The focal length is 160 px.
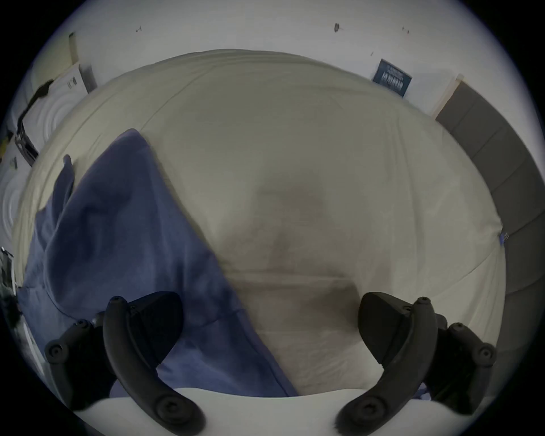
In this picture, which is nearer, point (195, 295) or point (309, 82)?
point (195, 295)

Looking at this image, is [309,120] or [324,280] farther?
[309,120]

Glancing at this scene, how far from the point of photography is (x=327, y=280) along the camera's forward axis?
0.10m

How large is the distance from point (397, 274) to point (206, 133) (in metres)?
0.22

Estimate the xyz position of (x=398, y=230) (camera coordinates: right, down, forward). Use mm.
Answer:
(120, 12, 123)

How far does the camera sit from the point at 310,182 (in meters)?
0.13

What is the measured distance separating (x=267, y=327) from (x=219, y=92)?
10.88 inches

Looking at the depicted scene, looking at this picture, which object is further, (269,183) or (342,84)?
(342,84)

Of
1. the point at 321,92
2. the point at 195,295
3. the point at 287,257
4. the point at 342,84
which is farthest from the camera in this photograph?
the point at 342,84

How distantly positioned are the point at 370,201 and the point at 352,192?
20 mm

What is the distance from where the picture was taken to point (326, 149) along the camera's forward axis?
0.487 ft

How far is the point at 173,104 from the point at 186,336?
0.26 m

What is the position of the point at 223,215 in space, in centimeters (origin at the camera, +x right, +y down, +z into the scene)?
(-3.5, -0.2, 11.2)

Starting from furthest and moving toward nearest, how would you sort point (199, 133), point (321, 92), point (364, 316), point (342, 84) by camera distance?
point (342, 84) > point (321, 92) > point (199, 133) > point (364, 316)

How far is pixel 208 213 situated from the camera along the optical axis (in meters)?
0.11

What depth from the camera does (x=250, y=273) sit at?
100 mm

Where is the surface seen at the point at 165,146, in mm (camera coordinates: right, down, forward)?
(-109, -74, 131)

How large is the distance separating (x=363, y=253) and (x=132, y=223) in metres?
0.19

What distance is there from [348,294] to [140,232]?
0.16 meters

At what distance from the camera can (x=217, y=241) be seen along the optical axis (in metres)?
0.10

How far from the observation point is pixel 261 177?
12.7 centimetres

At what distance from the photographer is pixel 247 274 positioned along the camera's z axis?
9.9cm

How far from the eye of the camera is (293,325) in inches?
3.51
